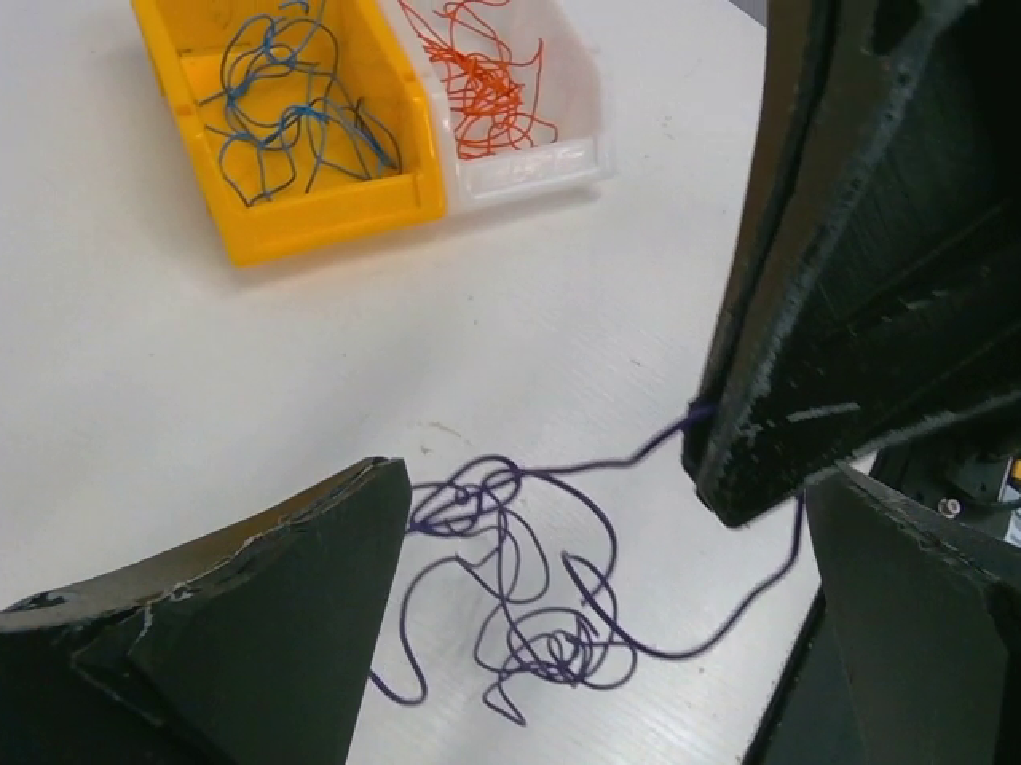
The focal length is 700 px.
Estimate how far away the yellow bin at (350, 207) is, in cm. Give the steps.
Physical size ≈ 12.0 cm
Edge pixels: (182, 135), (417, 76)
Size in pixels = √((417 − 182)² + (135 − 76)²) = 242 px
Distance from the camera = focal length × physical size / size in pixels = 700 × 12.0 / 242 = 34.7 cm
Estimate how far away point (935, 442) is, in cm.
48.0
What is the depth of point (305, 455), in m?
0.353
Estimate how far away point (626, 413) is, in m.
0.420
